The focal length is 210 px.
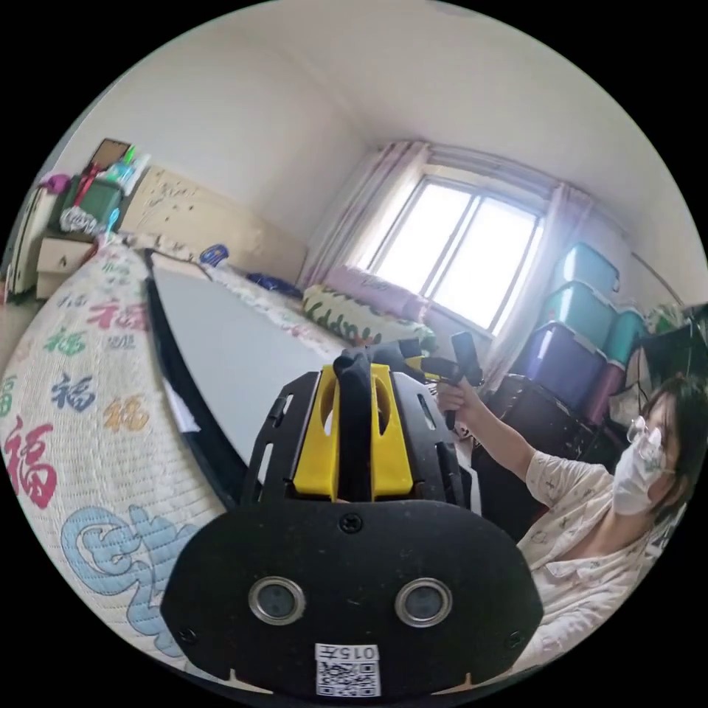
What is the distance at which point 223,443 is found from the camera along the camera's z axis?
0.33m

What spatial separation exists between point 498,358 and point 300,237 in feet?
11.86

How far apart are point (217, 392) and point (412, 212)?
4029 millimetres

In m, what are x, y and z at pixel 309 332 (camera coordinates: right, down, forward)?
(-0.342, -0.199, 1.473)

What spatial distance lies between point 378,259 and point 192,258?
109.37 inches

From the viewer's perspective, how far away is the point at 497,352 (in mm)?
1972

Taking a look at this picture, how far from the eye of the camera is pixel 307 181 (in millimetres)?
2681

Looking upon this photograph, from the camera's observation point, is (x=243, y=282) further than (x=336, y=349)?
Yes

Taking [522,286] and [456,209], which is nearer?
[522,286]

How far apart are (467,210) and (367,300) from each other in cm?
256.9

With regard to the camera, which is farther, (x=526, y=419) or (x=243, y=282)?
(x=243, y=282)

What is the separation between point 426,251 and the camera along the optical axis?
2.95 m

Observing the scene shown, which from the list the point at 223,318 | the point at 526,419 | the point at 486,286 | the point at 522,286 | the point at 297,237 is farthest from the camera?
the point at 297,237

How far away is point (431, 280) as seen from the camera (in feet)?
9.52

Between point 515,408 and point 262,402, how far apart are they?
1.73 m

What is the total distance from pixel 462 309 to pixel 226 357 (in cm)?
292.2

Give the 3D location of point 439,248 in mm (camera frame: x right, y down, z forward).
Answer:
(1298, -1753, 2850)

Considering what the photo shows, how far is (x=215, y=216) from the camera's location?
6.623 ft

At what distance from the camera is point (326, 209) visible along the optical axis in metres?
3.30

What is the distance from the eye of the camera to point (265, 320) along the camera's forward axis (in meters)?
1.20

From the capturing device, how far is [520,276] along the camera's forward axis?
2220mm

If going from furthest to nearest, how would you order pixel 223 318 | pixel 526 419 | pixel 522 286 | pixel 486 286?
pixel 486 286, pixel 522 286, pixel 526 419, pixel 223 318

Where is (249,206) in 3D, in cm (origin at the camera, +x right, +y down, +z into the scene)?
(-157.7, -226.0, 232.1)
